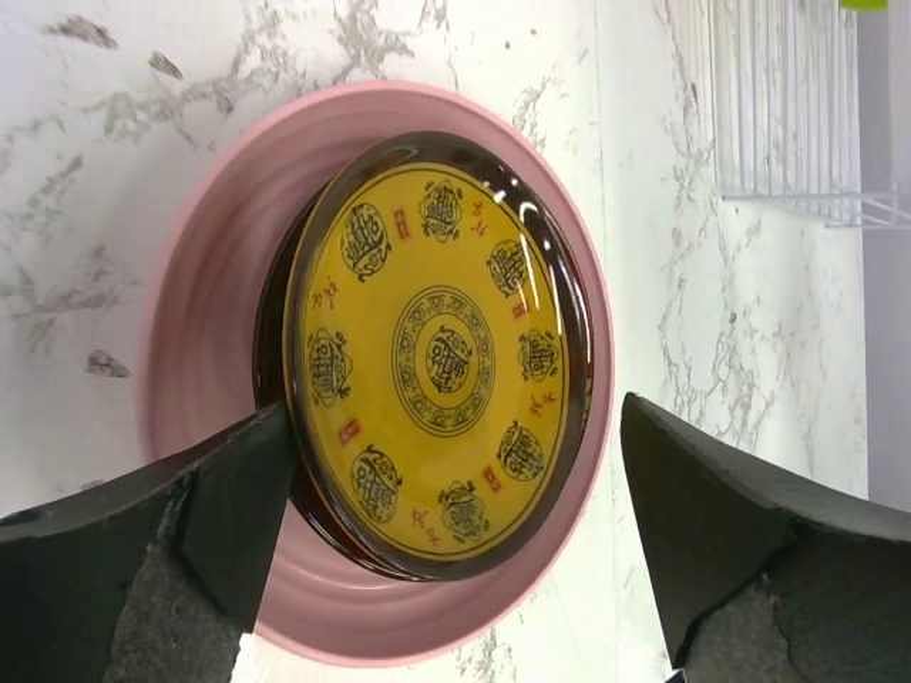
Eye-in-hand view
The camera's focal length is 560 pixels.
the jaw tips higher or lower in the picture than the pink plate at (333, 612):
higher
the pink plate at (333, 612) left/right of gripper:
left
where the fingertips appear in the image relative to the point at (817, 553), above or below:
above
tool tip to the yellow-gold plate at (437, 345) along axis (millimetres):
49
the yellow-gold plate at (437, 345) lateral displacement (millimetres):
8 to the left
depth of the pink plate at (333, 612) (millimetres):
173
